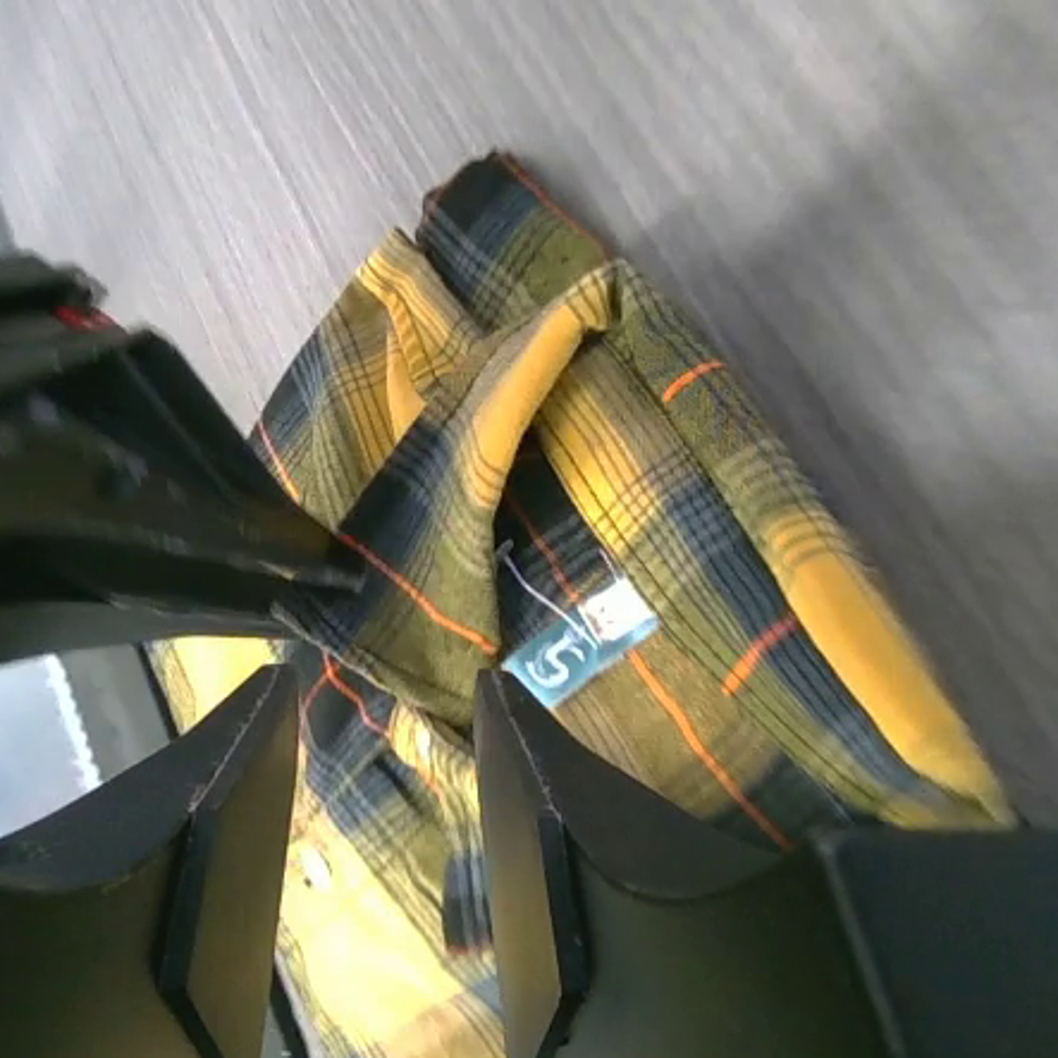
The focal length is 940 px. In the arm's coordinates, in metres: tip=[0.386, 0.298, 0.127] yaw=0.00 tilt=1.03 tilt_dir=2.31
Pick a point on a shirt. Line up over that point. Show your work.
Shirt: at (684, 529)
Spot straight below the gripper: (661, 612)
Gap right in the picture ≈ 0.005 m
Gap up in the picture ≈ 0.019 m
Picture right, in the arm's axes = (cos(yaw), sin(yaw)) = (cos(0.00), sin(0.00)) = (1.000, 0.000)
Picture up, in the arm's axes = (-sin(yaw), cos(yaw)) = (0.000, 1.000)
Move = gap right × picture right + gap up × picture up = 0.005 × (1.000, 0.000) + 0.019 × (0.000, 1.000) = (0.005, 0.019) m
New position = tip + move = (0.386, 0.298) + (0.005, 0.019) = (0.391, 0.317) m
Distance to move = √(0.005² + 0.019²) = 0.01965 m
Lined up already (within 0.02 m)? 0.01965 < 0.02, so yes
